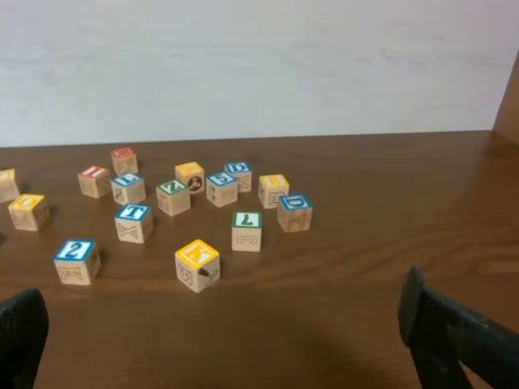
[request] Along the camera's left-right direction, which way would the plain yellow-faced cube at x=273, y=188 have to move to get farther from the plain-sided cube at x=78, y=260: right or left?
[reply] Right.
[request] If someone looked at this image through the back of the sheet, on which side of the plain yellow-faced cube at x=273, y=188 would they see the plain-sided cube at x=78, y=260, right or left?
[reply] Right.
